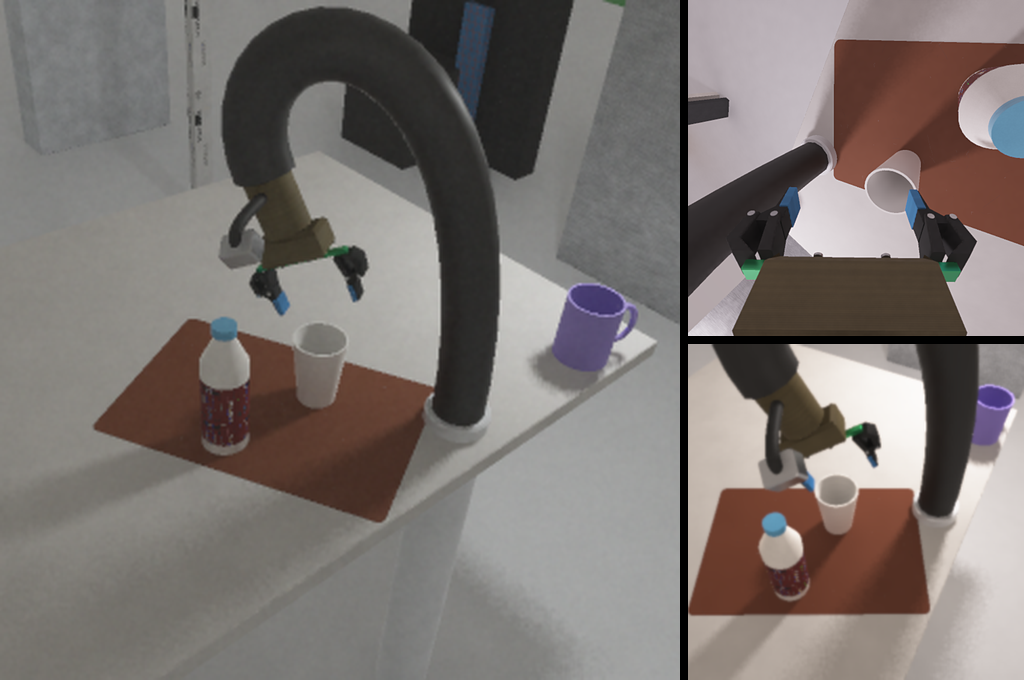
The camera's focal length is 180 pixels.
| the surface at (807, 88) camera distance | 109.0 centimetres |
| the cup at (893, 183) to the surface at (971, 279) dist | 27.4 centimetres |
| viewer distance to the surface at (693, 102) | 128.7 centimetres |
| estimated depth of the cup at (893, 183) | 30.8 centimetres |
